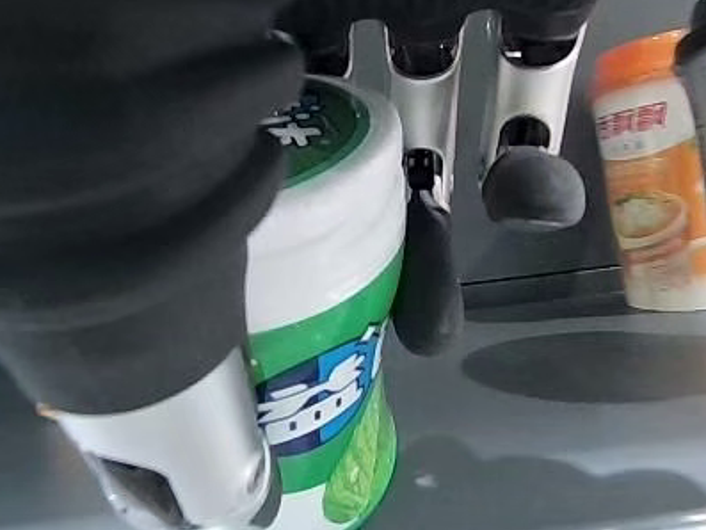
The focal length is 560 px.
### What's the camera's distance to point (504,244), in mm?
Roughly 379 millimetres

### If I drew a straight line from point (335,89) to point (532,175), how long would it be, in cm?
Roughly 5.9 centimetres

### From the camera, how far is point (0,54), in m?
Roughly 0.045 metres

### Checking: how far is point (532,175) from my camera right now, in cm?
Roughly 13.7 centimetres

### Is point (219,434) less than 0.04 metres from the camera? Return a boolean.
False

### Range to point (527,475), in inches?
Roughly 6.3 inches

